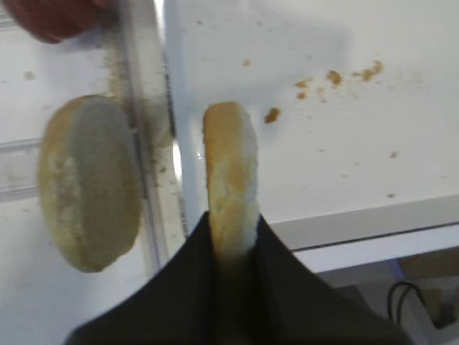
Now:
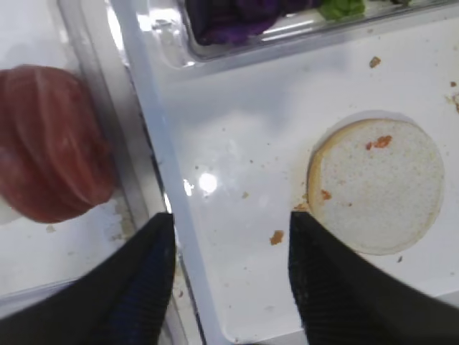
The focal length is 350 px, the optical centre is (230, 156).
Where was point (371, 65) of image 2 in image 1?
out of view
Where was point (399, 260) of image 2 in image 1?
[393, 156]
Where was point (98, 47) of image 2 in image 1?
out of view
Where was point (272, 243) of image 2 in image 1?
[266, 121]
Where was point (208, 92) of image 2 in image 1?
out of view
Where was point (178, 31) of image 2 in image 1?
out of view
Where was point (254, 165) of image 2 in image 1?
[256, 29]
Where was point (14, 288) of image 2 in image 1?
out of view
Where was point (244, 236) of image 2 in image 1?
hidden
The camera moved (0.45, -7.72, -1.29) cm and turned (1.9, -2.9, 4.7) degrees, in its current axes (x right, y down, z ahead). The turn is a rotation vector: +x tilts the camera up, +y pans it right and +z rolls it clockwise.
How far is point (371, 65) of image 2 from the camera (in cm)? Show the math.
Same point in image 1: out of view, so can't triangulate
Depth ≈ 21.8 cm
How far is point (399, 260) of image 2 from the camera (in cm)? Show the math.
Same point in image 1: (393, 156)
Lens distortion: small
With the camera's turn undone = (393, 156) rotated by (-1.9, 2.9, -4.7) degrees = (415, 153)
Parallax in y = 153 − 260 = -107 px
Pixels from centre = 153 − 156 = -3 px
Depth = (focal length × move down − pixels from centre × move ahead) ÷ parallax = (350 × (-7.72) − (-3) × (-1.29)) ÷ (-107) = (-2702 − 3.87) ÷ (-107) = -2705.87 ÷ (-107) = 25.3 cm
